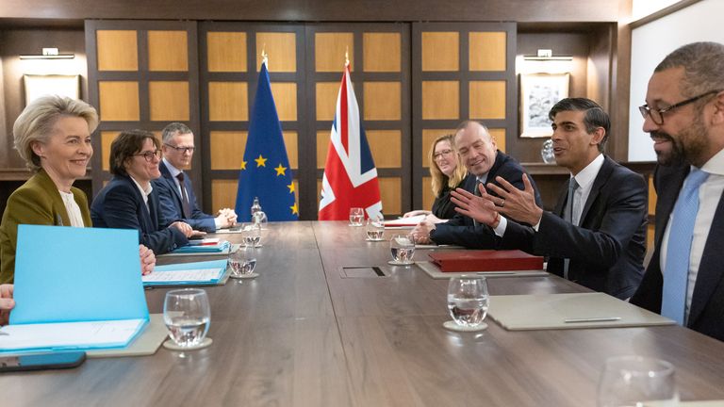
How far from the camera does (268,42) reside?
638 centimetres

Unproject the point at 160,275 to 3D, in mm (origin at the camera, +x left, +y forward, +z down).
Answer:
(670, 2096, 240)

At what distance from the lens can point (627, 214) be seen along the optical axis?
2.39 m

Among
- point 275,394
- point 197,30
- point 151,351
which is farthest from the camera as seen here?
point 197,30

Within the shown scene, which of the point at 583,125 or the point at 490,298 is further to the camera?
the point at 583,125

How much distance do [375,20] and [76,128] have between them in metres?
4.44

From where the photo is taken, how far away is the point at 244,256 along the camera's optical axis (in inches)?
83.7

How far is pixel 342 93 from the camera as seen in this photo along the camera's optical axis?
5.76 meters

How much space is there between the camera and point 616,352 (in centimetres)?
123

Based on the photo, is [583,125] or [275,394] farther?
[583,125]

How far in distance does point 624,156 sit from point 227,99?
4.26 m

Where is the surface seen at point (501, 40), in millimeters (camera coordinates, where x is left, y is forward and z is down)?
(-1440, 6523, -1685)

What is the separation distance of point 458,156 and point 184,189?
1.96m

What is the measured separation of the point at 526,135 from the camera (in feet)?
22.7

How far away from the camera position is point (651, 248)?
5.52m

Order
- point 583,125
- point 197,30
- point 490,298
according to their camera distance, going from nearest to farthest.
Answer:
point 490,298 < point 583,125 < point 197,30

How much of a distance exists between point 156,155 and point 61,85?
394cm

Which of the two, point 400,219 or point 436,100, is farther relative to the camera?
point 436,100

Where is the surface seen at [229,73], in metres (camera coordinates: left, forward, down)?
(1.34, 6.38, -1.31)

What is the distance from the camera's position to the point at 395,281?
2.02m

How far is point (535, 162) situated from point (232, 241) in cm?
457

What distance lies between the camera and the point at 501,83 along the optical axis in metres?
6.59

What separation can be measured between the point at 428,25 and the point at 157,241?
14.6ft
